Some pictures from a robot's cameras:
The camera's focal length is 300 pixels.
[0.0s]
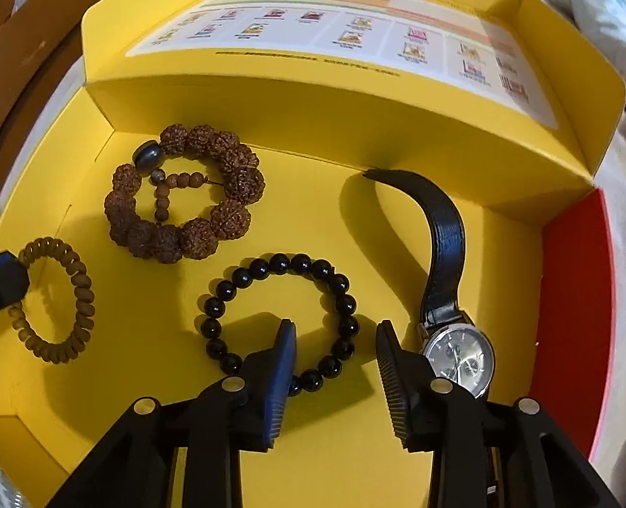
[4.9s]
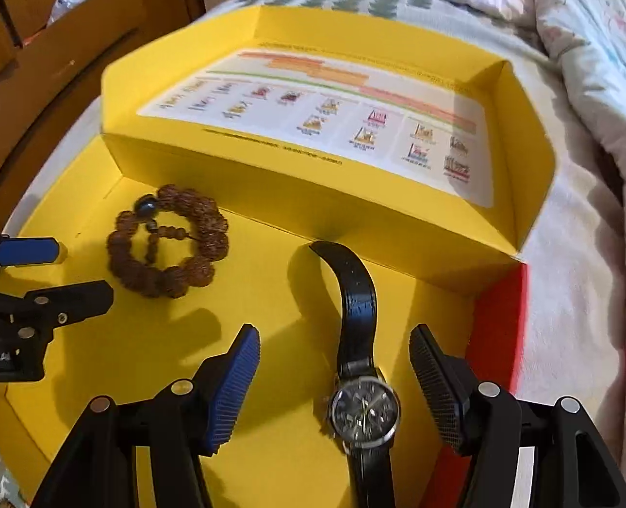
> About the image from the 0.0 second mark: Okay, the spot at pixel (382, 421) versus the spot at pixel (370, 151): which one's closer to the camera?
spot at pixel (382, 421)
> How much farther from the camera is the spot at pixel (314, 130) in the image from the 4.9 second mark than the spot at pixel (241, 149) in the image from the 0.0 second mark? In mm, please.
40
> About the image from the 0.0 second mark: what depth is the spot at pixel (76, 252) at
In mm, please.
155
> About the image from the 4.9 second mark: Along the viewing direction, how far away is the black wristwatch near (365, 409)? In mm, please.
137
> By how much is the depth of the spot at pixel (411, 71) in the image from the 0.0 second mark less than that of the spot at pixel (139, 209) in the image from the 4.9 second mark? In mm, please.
76
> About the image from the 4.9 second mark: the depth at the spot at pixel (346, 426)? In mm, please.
133
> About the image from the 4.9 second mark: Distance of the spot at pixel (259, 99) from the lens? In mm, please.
210
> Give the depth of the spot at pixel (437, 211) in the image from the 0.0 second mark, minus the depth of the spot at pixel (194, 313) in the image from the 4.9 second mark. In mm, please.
-62
